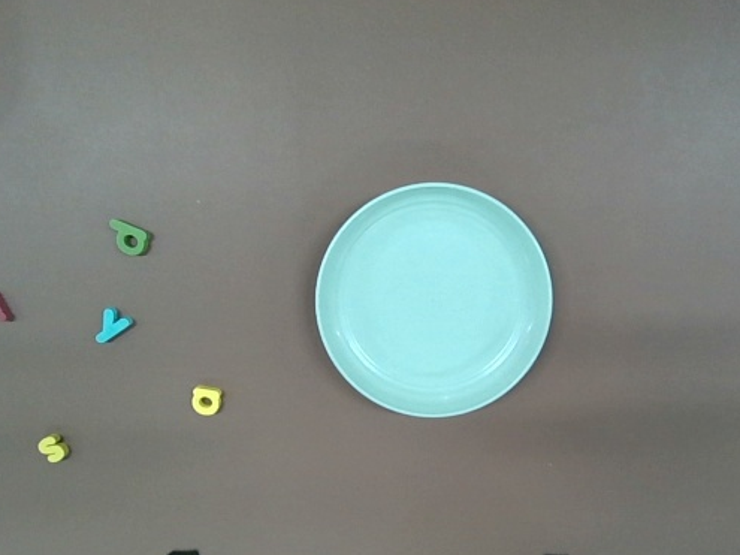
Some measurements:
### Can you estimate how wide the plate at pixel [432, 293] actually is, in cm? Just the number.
19.7

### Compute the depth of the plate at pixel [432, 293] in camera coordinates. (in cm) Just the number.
50.4

